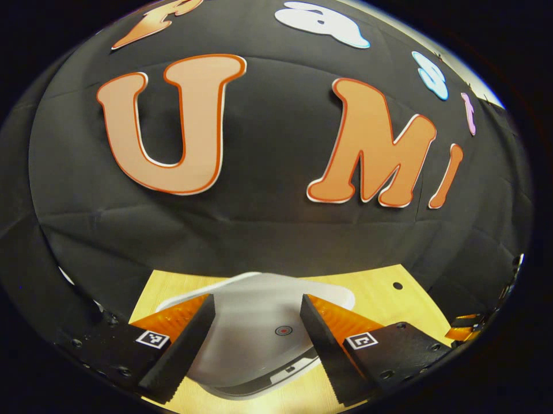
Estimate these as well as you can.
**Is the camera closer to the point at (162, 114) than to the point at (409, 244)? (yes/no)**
yes

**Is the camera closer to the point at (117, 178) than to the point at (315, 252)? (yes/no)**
yes

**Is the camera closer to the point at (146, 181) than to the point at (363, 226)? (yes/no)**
yes

